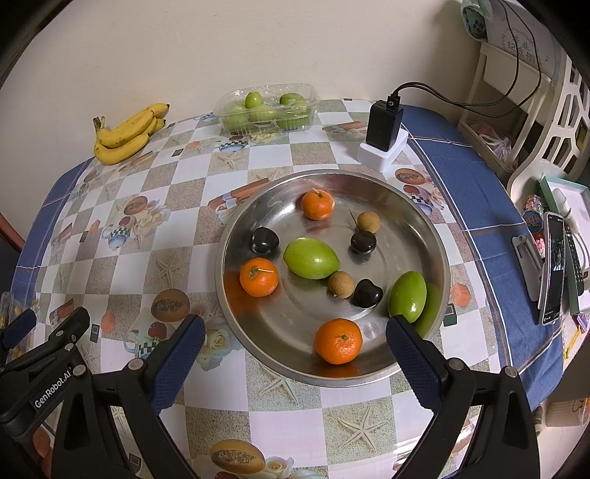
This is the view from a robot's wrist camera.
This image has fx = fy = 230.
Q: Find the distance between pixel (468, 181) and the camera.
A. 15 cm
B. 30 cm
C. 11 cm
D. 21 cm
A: B. 30 cm
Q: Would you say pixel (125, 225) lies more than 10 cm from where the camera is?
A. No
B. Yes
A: B. Yes
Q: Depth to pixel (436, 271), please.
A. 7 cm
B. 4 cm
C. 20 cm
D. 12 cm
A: C. 20 cm
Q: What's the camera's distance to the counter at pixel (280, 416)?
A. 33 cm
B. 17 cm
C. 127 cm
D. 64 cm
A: B. 17 cm
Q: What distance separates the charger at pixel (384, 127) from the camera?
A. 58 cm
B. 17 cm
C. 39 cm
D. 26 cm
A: D. 26 cm
